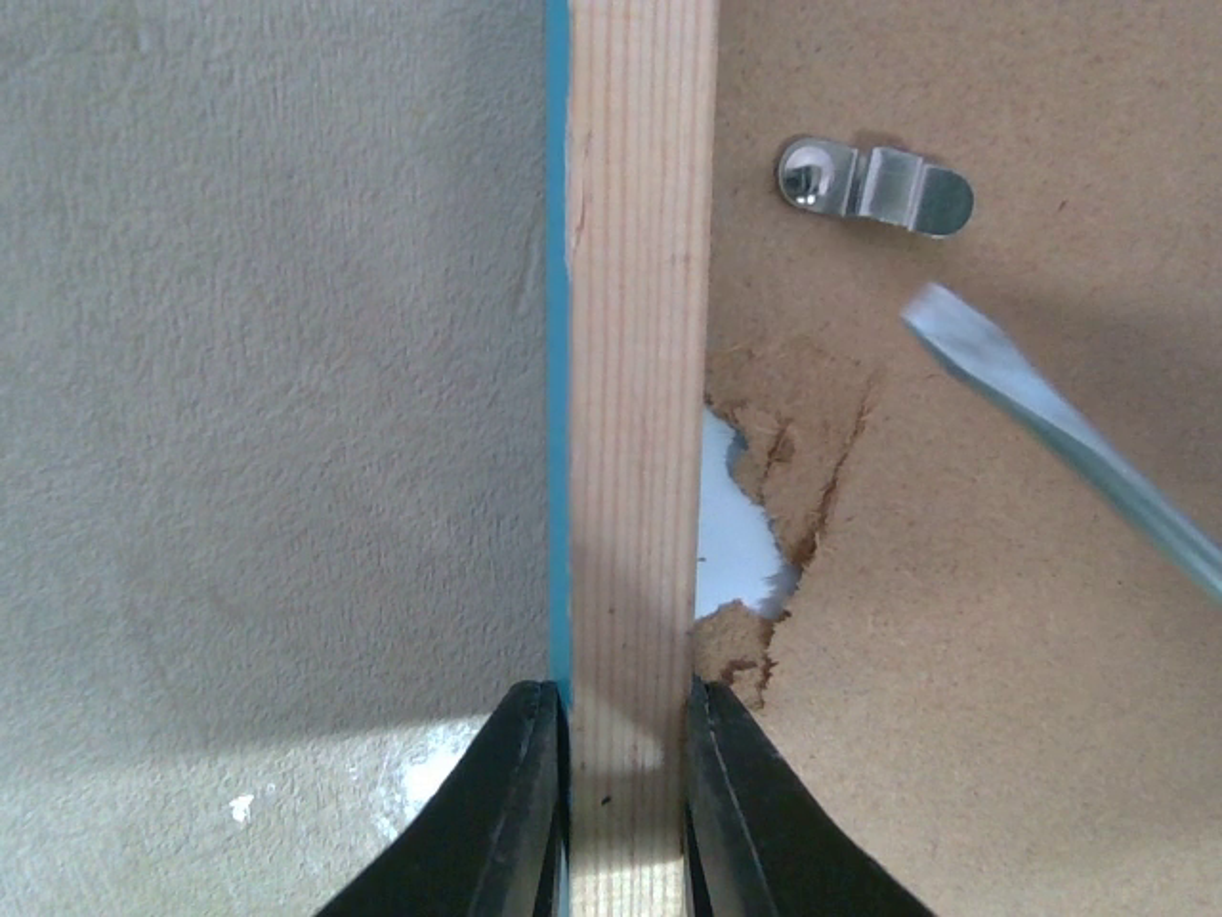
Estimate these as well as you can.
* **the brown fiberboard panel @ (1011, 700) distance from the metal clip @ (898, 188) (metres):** 0.076
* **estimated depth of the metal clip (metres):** 0.091
